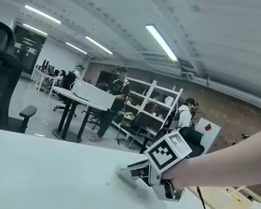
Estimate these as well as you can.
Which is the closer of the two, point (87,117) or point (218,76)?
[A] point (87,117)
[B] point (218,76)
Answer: [A]
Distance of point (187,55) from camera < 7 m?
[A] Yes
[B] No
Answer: [A]
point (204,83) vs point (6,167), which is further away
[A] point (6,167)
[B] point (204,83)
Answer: [B]
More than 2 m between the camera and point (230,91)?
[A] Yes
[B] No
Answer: [A]
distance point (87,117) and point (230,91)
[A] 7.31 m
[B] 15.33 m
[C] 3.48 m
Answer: [C]
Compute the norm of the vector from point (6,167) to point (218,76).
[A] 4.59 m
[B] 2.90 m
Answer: [A]
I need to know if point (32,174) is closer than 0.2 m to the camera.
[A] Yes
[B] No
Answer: [B]
